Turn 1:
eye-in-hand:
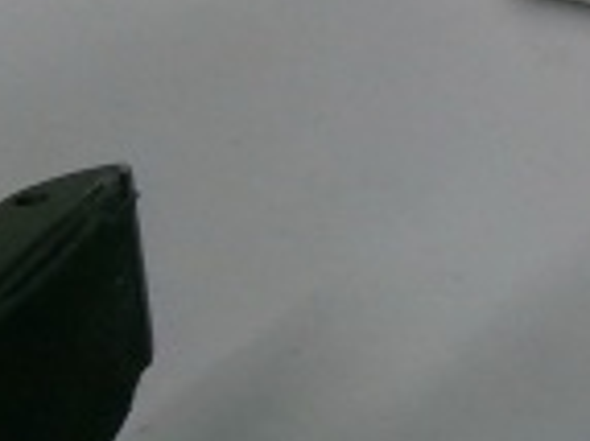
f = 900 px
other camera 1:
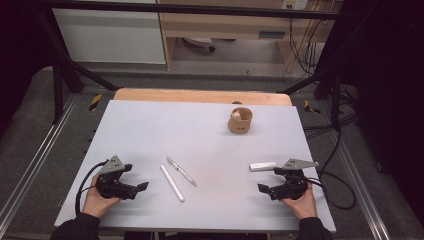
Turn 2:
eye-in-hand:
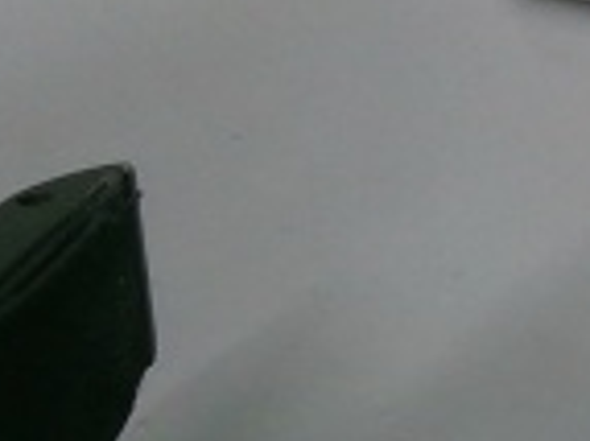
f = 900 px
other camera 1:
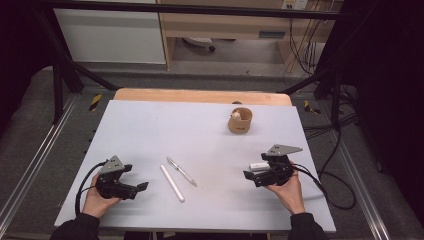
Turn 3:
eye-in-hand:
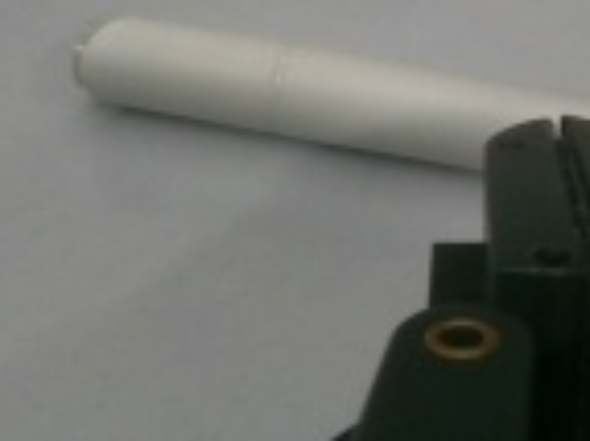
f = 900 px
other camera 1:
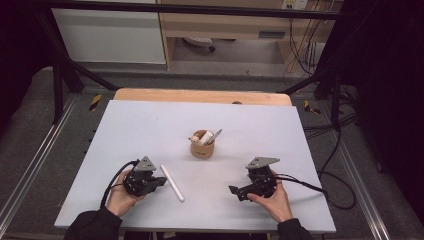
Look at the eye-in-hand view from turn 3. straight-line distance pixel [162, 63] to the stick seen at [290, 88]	2 centimeters.
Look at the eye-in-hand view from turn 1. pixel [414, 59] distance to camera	15 centimeters.
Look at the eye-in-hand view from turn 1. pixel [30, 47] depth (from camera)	16 centimeters.
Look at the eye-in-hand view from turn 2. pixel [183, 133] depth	15 centimeters.
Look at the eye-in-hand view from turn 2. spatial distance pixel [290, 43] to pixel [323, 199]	3 centimeters.
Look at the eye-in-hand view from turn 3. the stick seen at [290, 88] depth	12 centimeters.
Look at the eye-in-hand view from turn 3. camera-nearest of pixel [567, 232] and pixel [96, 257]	Pixel [567, 232].
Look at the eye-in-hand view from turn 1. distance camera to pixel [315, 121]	15 centimeters.
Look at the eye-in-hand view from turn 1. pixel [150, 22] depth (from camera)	16 centimeters.
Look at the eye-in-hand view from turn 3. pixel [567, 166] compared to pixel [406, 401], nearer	Pixel [406, 401].
